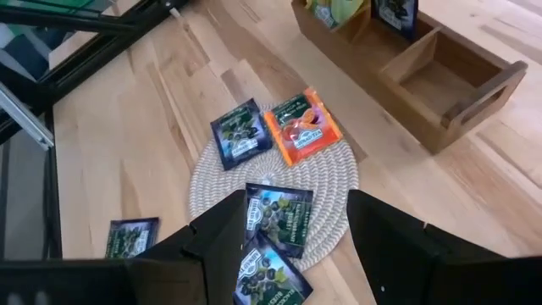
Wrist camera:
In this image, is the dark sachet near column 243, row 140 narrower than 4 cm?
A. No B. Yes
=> A.
